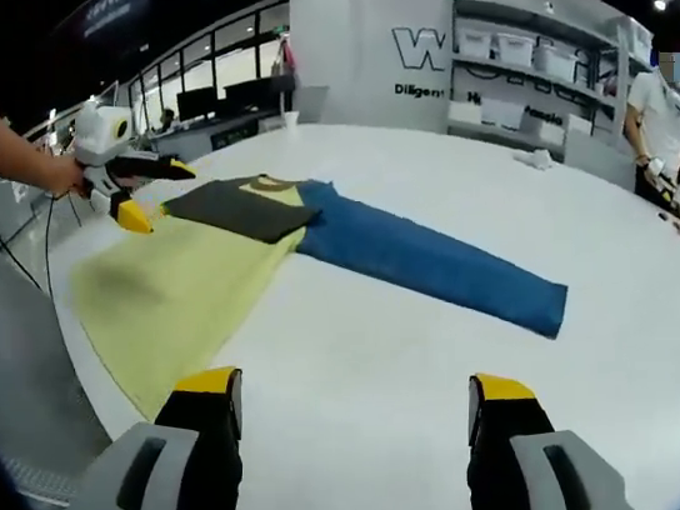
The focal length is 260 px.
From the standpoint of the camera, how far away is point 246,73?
123.55 inches

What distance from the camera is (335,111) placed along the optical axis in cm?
240.4

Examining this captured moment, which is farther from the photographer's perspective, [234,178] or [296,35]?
[296,35]

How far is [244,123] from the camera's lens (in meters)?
2.208

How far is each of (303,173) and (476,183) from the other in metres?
0.367

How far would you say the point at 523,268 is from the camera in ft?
0.856

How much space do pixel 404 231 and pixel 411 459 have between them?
0.853ft

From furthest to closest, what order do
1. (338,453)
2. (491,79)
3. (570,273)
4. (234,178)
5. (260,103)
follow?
(260,103) > (491,79) > (234,178) > (570,273) > (338,453)

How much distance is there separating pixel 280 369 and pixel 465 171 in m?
0.559

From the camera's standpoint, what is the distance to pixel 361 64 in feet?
7.166

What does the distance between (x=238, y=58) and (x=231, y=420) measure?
455.6cm

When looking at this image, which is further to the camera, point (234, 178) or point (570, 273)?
point (234, 178)

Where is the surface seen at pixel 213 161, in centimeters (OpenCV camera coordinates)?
(-39.5, -28.7, 71.8)

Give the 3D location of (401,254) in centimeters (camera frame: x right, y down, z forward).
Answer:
(6.9, -0.1, 29.1)

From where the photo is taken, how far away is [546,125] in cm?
142.3

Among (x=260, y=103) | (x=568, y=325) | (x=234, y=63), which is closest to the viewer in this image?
(x=568, y=325)

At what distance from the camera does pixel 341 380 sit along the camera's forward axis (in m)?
0.176

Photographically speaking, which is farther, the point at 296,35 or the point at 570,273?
the point at 296,35

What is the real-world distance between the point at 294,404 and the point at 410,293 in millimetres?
146

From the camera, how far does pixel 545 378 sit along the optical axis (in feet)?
0.487

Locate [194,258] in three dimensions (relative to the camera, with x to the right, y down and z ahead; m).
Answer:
(-0.188, 0.004, 0.305)

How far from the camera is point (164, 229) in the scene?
0.375 metres

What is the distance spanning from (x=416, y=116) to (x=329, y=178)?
2319mm
